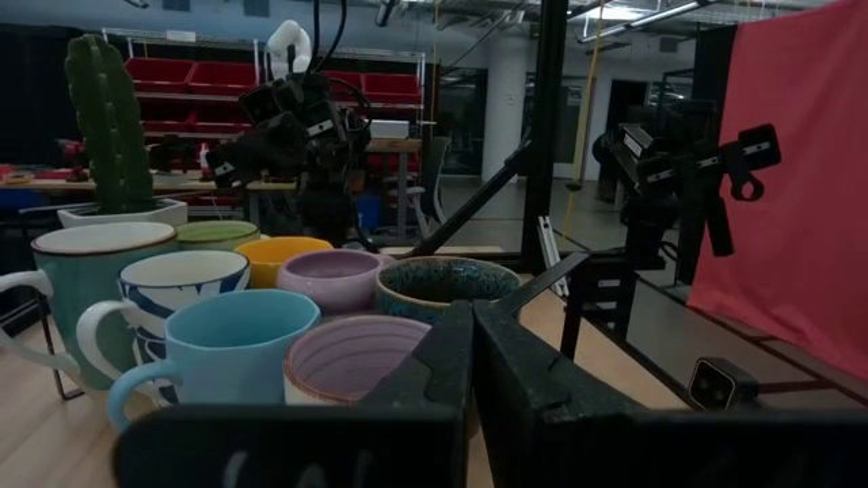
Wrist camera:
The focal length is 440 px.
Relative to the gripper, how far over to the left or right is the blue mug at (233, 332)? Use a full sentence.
The side-to-side move that centers the gripper on the blue mug at (233, 332) is 15 cm left.
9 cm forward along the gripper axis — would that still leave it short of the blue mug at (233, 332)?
Yes
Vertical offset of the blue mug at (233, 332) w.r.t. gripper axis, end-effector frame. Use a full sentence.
Measured in the wrist cam image, the blue mug at (233, 332)'s vertical distance from the end effector's aim line is 10 cm down.
